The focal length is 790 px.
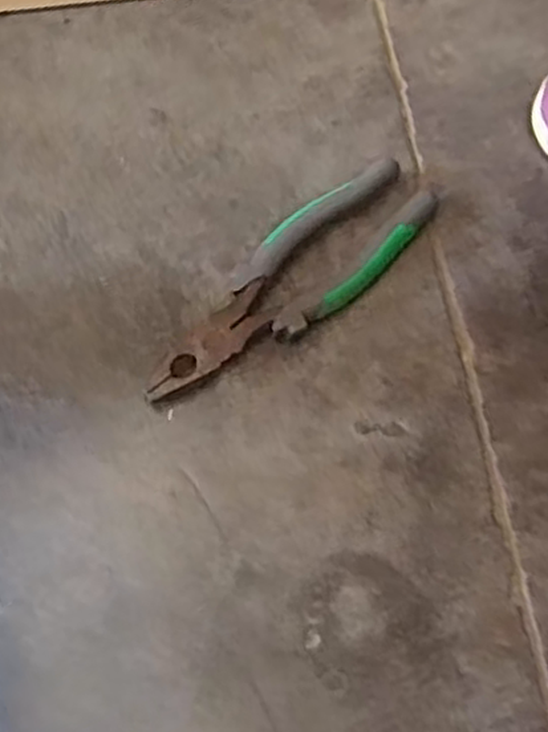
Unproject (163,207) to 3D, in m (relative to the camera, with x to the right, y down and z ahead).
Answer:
(-0.069, -0.099, 0.488)

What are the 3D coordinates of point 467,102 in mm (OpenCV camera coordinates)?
(129, -176, 528)

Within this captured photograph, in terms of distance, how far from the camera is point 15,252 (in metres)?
0.469

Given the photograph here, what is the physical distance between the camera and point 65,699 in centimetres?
38.9

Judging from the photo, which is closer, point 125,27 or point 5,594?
point 5,594

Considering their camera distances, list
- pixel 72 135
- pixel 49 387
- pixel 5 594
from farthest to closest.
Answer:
pixel 72 135, pixel 49 387, pixel 5 594

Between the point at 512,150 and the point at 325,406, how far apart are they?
8.48 inches

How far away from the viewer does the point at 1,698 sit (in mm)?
386

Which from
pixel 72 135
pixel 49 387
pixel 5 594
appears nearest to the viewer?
pixel 5 594

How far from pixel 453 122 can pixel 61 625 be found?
1.269ft

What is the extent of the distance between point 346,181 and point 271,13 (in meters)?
0.151

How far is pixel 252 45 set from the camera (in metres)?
0.535

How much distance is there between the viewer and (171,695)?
15.58 inches

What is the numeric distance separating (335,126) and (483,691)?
13.44 inches

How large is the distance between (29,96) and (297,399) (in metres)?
0.268

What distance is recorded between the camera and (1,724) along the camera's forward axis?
383 mm

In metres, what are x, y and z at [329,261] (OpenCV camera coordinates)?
(0.033, -0.063, 0.474)

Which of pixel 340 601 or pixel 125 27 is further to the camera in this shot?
pixel 125 27

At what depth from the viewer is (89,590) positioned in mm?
407

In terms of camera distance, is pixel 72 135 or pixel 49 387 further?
pixel 72 135

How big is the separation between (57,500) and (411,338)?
8.67 inches

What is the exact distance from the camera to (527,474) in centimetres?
44.6

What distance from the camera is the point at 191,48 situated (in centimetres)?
53.1
